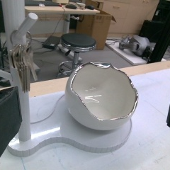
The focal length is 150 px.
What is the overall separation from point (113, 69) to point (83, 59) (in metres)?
1.81

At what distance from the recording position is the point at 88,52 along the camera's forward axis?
2.31 meters

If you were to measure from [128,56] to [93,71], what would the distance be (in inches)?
86.29

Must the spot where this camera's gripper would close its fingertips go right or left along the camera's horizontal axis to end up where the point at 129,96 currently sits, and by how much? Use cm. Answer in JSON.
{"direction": "right", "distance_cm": 8.2}

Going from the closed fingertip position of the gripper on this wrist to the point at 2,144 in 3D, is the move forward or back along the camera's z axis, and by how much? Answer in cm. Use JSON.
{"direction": "back", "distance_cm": 4.5}

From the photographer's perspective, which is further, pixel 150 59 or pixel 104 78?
pixel 150 59

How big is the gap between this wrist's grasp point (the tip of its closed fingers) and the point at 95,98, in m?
0.23

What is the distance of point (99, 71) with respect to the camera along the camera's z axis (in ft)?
1.03

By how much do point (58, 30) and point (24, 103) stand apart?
193.1 centimetres

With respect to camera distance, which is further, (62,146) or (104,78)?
(104,78)

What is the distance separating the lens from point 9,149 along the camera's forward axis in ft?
0.80

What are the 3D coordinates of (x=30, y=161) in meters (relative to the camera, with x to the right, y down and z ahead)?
(-0.086, 0.121, 0.239)

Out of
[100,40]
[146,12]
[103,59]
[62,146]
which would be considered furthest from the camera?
[146,12]

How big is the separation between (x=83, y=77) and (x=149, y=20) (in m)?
3.19

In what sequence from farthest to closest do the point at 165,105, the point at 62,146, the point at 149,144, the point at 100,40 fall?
the point at 100,40, the point at 165,105, the point at 149,144, the point at 62,146

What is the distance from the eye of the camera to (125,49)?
2.56 metres

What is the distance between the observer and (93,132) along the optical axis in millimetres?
293

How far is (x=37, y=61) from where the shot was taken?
1863mm

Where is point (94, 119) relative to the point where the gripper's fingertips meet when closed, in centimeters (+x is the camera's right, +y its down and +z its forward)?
(1.0, 4.7, 13.2)

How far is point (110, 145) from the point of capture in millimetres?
277

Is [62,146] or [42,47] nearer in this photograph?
[62,146]

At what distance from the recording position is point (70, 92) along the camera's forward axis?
10.22 inches

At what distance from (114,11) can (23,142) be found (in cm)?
300.6

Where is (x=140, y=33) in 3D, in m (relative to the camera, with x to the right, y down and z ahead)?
(1.123, -1.056, 3.153)

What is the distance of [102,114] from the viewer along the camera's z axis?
331 mm

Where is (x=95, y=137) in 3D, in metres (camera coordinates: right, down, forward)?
(0.019, 0.097, 0.283)

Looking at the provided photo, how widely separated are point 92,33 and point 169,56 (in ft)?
4.94
